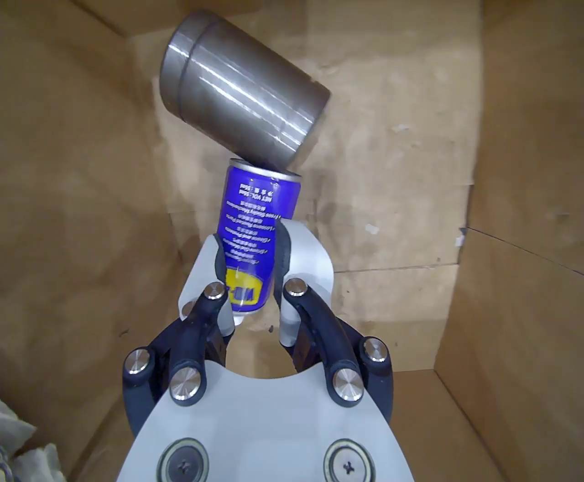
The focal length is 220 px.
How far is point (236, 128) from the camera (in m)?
0.100
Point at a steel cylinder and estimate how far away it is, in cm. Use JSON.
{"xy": [224, 82], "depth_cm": 9.0}
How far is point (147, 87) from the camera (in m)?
0.137
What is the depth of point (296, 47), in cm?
12.5
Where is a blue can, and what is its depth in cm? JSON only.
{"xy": [258, 196], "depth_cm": 10.9}
